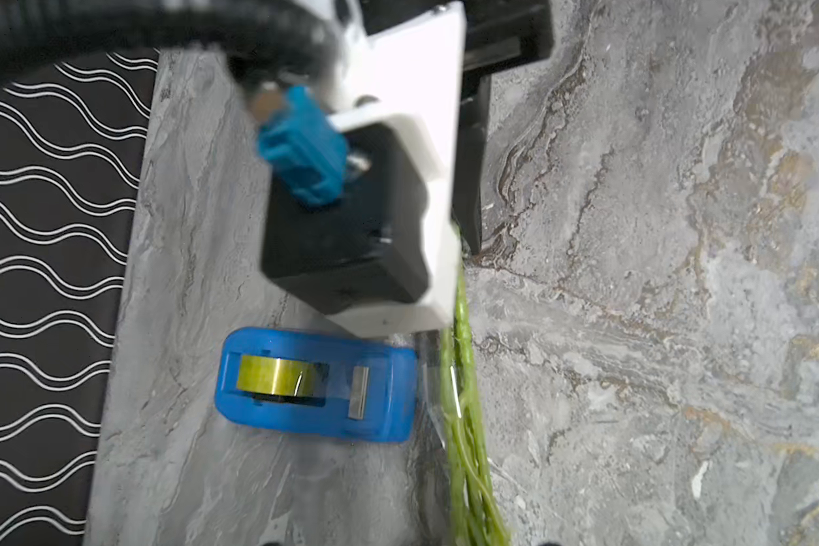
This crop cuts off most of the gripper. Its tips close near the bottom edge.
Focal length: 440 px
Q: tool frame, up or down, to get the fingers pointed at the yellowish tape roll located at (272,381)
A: Down
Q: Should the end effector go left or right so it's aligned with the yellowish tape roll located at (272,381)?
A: Left
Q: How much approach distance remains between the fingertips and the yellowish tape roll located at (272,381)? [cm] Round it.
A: 12 cm
